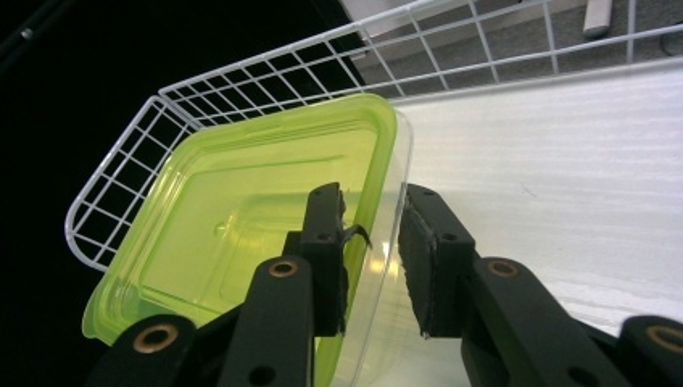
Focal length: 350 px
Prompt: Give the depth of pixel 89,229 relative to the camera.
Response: 1.051 meters

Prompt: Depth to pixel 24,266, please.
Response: 0.940 meters

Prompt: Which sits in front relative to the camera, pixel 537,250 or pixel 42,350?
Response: pixel 537,250

